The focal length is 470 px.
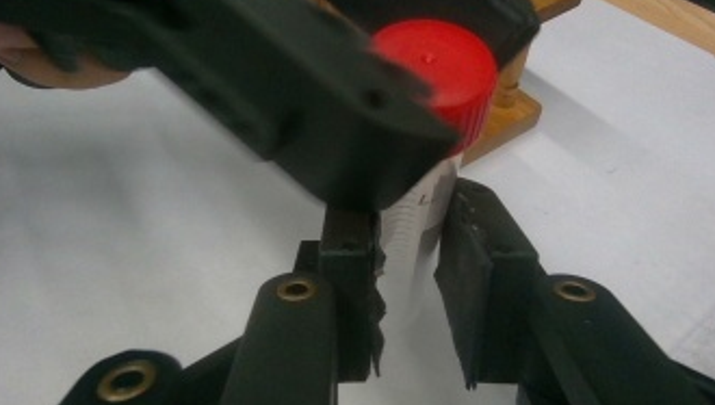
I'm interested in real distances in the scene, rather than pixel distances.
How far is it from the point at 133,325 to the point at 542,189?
0.693 feet

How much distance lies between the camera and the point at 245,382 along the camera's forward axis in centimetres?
5.3

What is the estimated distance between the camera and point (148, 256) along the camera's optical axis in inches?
8.98

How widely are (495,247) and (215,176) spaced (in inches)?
8.39

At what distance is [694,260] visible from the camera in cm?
22.3

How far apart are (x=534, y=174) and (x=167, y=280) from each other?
0.20 m

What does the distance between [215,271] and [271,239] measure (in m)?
0.03

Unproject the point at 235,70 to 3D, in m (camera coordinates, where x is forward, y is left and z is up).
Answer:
(0.065, 0.017, 0.018)

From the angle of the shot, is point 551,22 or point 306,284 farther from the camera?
point 551,22

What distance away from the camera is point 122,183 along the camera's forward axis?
258 millimetres

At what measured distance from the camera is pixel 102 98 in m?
0.30

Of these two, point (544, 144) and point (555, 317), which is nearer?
point (555, 317)

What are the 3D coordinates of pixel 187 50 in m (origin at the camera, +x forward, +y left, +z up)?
(0.067, 0.024, 0.022)

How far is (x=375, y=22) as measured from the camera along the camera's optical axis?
3.48 inches

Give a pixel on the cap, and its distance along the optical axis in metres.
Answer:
(445, 70), 0.061 metres

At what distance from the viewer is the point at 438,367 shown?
0.19 metres

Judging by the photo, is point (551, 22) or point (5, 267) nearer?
point (5, 267)

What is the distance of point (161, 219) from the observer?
0.24 m
